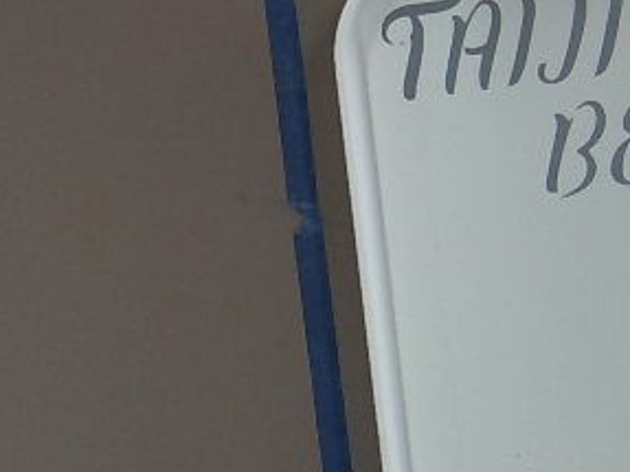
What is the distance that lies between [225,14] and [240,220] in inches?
2.67

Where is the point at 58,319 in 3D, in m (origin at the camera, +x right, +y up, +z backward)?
(-0.085, -0.028, -0.335)

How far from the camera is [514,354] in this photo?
13.70 inches

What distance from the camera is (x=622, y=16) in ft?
1.112

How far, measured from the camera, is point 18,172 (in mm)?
328

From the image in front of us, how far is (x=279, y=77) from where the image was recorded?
33.3 centimetres

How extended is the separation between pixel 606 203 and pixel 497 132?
4.3cm

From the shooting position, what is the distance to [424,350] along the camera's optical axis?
34.5 centimetres

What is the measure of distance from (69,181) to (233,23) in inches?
2.95

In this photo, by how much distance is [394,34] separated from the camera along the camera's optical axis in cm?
33.3

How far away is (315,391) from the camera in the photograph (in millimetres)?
346

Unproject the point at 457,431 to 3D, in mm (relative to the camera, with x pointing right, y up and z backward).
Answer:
(47, -65, -349)

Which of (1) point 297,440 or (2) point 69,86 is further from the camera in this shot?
(1) point 297,440

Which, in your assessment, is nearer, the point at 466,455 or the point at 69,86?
the point at 69,86

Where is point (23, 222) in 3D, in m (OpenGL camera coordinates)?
(-0.096, 0.004, -0.330)

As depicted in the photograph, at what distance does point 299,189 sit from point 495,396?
0.310 feet

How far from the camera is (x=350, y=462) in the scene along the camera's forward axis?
0.350m

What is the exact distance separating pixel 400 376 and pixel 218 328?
0.062 metres

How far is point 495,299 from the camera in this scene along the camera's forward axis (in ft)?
1.133

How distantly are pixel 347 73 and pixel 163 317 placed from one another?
0.330ft
